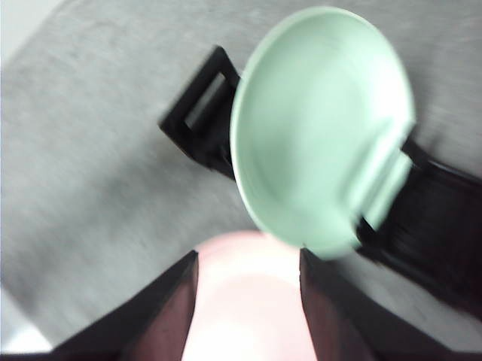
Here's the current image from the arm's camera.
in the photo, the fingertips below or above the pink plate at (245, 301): above
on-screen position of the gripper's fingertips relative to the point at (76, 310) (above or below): above
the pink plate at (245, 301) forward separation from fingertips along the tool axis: 17 centimetres
